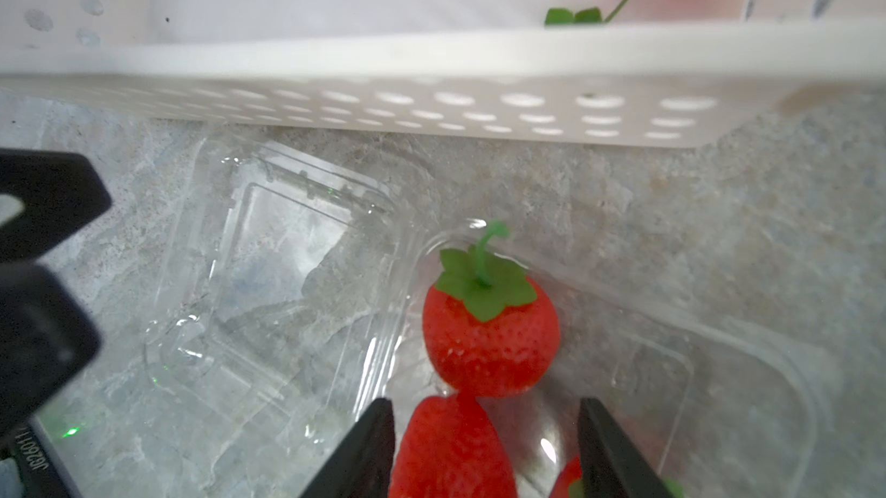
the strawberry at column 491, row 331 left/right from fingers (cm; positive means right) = -0.1
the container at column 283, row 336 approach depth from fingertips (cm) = 5.6
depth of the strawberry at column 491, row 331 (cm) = 10.3
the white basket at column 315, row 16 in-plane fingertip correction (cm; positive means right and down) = -7.9, -8.8
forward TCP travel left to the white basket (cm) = 11.5
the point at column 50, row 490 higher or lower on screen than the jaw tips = lower
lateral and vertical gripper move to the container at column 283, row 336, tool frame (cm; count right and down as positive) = -9.2, 2.9
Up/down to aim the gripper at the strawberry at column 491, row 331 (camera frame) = up
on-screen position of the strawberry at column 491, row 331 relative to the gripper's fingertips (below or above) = above
